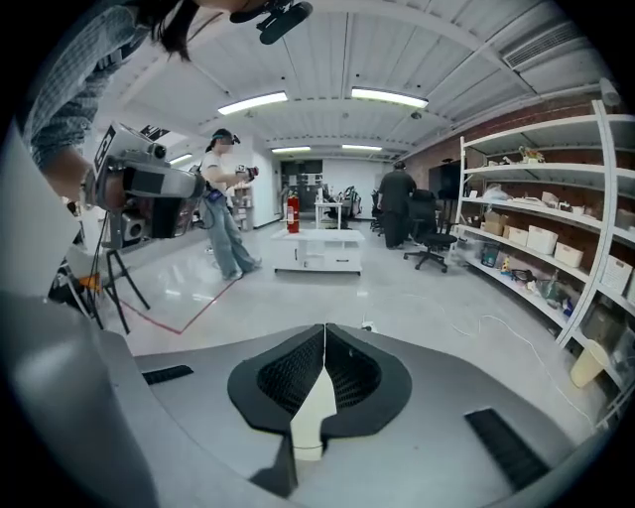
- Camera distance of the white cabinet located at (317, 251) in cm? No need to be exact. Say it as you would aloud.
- one hundred ninety-one centimetres
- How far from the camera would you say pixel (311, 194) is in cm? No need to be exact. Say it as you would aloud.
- five hundred forty-one centimetres
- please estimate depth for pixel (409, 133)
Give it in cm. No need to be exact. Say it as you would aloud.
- three hundred eleven centimetres
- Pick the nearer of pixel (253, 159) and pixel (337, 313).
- pixel (337, 313)
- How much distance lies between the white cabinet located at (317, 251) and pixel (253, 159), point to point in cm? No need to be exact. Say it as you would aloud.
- three hundred seventy-two centimetres
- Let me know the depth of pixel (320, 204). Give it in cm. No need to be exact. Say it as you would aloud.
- three hundred centimetres
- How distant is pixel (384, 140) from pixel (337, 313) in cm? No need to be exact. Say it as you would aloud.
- five hundred fourteen centimetres
